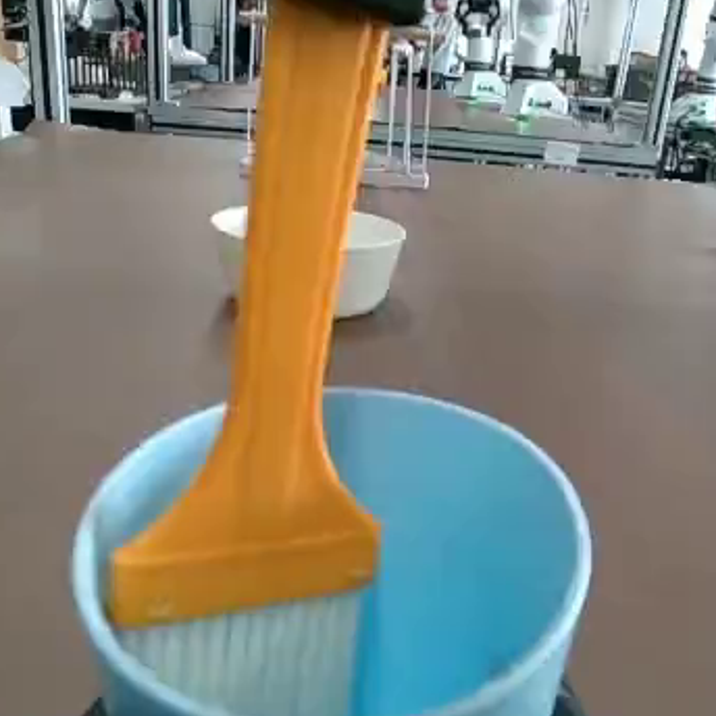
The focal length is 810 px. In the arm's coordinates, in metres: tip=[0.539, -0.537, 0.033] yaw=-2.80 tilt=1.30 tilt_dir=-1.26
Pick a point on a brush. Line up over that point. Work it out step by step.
Brush: at (238, 585)
Going straight down, the gripper lands at: (350, 671)
Error right in the image ≈ -0.015 m
Error up in the image ≈ -0.035 m, after correcting for the viewing angle (in raw pixels, the point is above the landing spot)
Image right, in the arm's axes = (cos(yaw), sin(yaw)) = (cos(-2.80), sin(-2.80)) = (-0.942, -0.335)
Image up, in the arm's axes = (-sin(yaw), cos(yaw)) = (0.335, -0.942)
Move = error right × image right + error up × image up = -0.015 × (-0.942, -0.335) + (-0.035) × (0.335, -0.942) = (0.002, 0.038) m
Target = tip + move = (0.539, -0.537) + (0.002, 0.038) = (0.541, -0.499) m
Distance to move = √(0.002² + 0.038²) = 0.038 m
Lined up to begin with (within 0.02 m)? 0.038 ≥ 0.02, so no
